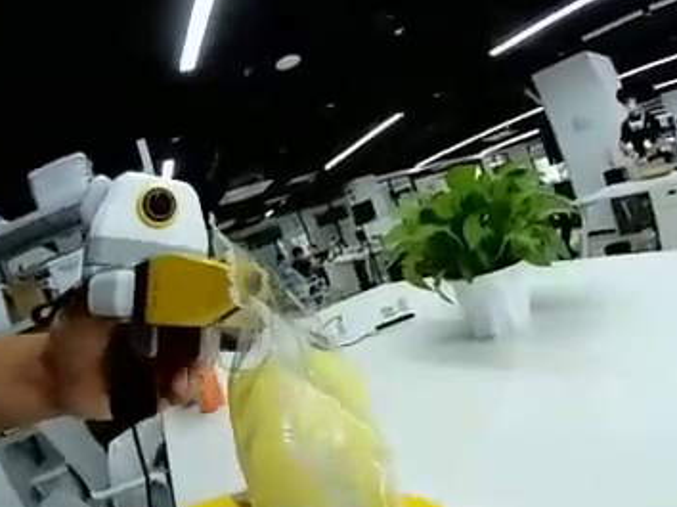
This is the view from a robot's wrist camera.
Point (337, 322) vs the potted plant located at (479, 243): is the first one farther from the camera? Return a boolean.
True
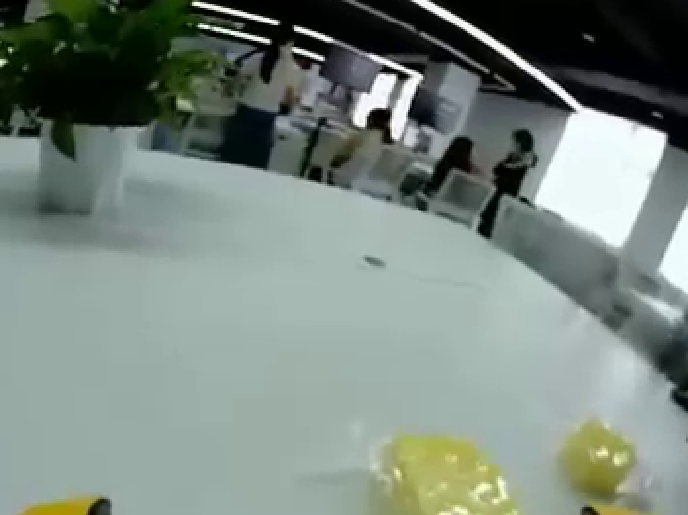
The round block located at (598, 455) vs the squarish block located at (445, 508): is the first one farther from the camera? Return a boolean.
True
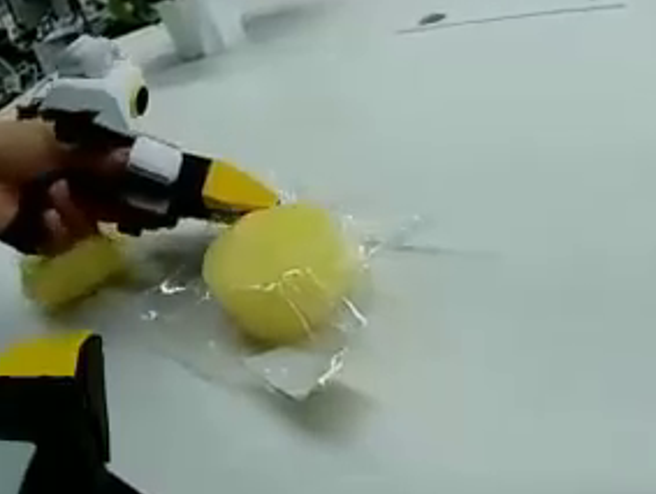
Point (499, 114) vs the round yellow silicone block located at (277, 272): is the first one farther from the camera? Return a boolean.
True
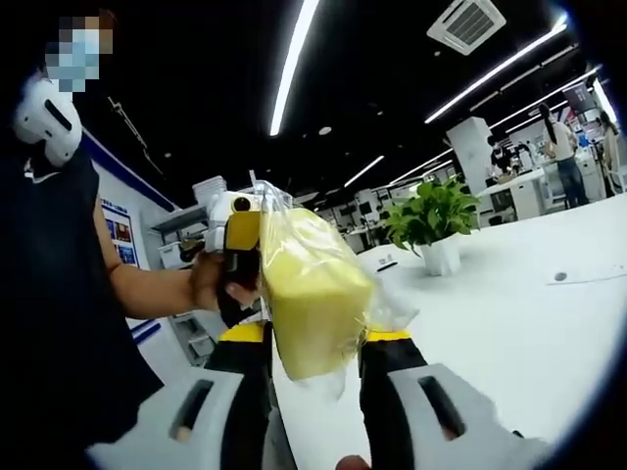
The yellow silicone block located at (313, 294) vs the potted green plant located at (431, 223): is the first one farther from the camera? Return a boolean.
False
